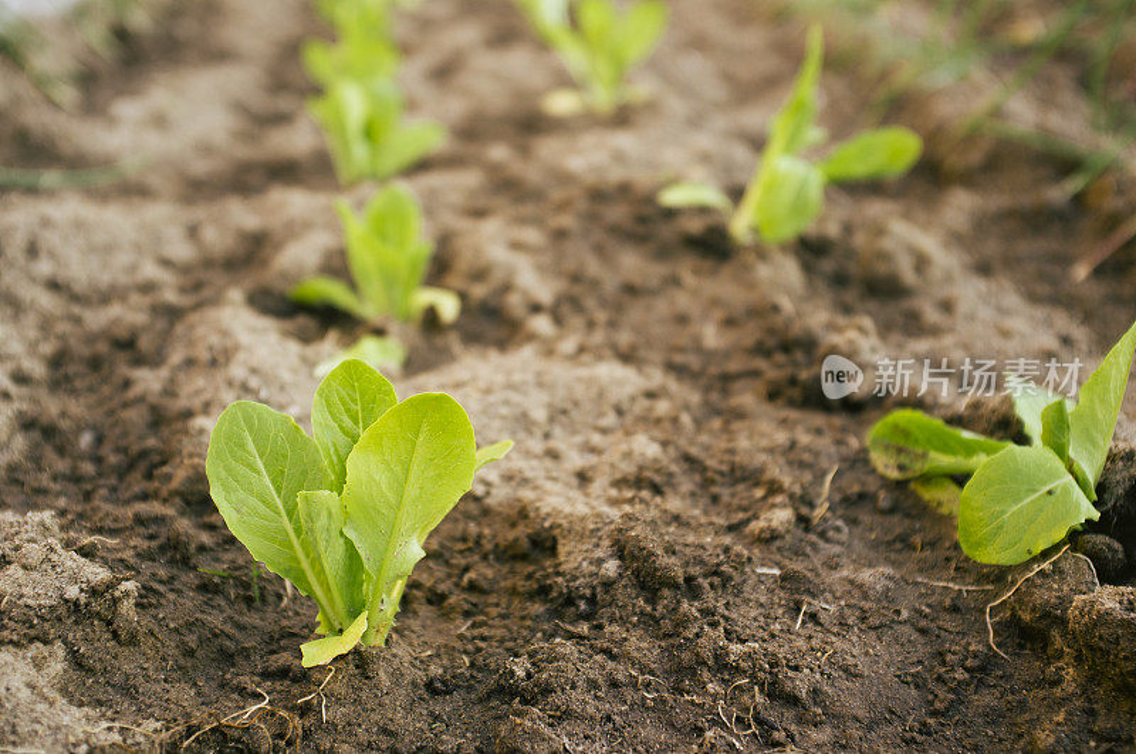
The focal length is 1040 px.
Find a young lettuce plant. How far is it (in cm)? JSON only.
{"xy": [345, 494], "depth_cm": 28.7}
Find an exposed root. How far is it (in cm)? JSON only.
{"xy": [1011, 594], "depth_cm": 31.2}
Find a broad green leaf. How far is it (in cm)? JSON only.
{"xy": [403, 490], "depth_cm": 28.8}
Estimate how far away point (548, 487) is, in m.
0.356
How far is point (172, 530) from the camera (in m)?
0.324
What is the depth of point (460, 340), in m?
0.445
